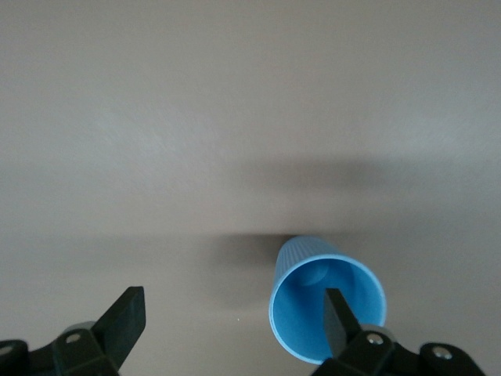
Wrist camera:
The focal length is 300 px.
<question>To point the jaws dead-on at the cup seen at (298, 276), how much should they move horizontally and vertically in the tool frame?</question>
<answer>Right: 0.056 meters / down: 0.036 meters.</answer>
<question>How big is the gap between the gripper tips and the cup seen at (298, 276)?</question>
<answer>0.156 meters.</answer>
